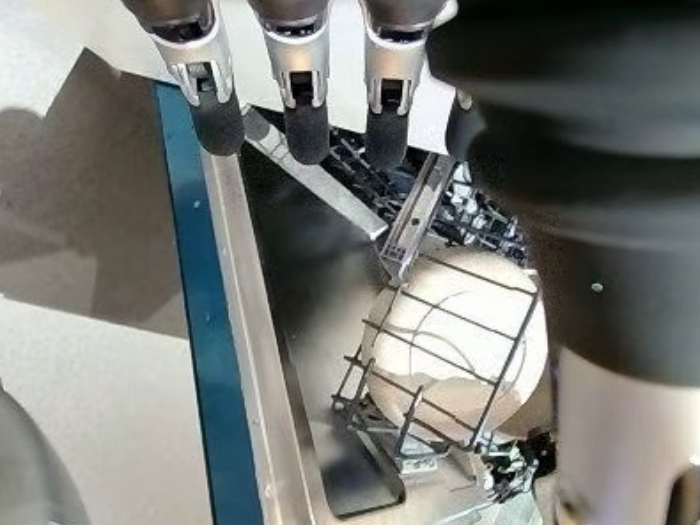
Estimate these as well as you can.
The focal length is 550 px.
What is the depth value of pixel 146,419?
101.7 centimetres

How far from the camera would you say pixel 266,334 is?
46.1 centimetres

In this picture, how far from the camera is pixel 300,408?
44.5 centimetres

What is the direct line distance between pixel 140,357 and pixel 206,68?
90.4 centimetres

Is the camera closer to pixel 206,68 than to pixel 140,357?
Yes

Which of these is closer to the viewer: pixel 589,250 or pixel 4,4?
Pixel 589,250

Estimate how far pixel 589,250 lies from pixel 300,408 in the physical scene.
40.4 centimetres

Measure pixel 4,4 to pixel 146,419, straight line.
69.4 centimetres

